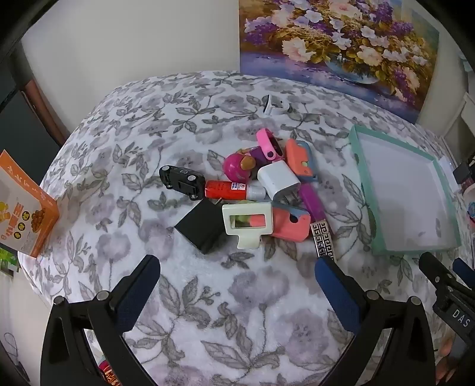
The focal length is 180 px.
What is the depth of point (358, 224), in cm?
21.4
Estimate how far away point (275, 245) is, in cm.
20.9
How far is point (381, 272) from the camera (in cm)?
18.0
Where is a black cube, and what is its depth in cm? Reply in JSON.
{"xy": [202, 228], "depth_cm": 19.4}
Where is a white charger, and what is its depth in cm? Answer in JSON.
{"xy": [279, 179], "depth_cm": 22.0}
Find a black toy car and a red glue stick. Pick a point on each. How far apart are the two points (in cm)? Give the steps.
Black toy car: pixel (181, 180), depth ≈ 22.5 cm
Red glue stick: pixel (230, 190), depth ≈ 22.4 cm
Difference in the image plane ≈ 6.3 cm
Depth difference = 22.5 - 22.4 = 0.1 cm
Total distance = √(difference in the image plane² + depth difference²) = √(6.3² + 0.1²) = 6.3 cm
